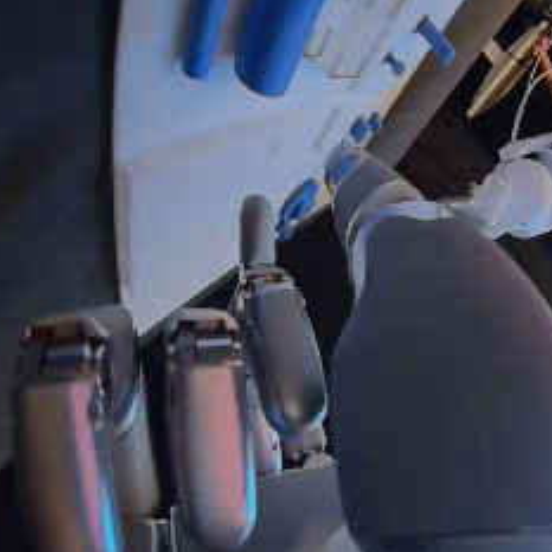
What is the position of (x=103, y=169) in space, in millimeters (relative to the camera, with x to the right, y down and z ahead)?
(-94, -45, 157)

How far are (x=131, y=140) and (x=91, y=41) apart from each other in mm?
51

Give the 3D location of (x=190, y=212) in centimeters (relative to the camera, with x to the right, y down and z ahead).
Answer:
(-6.9, -4.0, 25.1)

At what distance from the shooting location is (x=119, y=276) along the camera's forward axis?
0.237 meters

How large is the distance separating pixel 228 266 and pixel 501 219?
348 millimetres

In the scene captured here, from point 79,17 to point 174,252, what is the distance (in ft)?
0.631

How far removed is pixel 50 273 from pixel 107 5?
0.134 meters

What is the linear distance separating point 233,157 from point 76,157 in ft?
0.398

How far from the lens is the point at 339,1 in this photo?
159mm

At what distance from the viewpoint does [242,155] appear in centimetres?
24.6

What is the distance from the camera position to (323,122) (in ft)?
0.983

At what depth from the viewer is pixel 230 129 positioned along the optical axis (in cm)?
21.0

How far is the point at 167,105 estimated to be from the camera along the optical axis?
154mm

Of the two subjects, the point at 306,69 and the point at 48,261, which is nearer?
the point at 48,261

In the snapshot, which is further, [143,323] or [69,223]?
[143,323]

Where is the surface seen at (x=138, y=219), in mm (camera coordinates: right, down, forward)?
(-93, -30, 205)

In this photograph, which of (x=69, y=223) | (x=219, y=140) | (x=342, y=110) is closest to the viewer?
(x=69, y=223)

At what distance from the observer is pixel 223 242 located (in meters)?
0.347

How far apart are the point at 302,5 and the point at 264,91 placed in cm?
4.1

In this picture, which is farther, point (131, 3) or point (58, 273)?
point (58, 273)

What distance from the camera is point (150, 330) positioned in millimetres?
358

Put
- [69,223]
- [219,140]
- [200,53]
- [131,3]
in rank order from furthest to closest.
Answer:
[219,140]
[69,223]
[200,53]
[131,3]

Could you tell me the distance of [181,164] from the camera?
0.199 metres
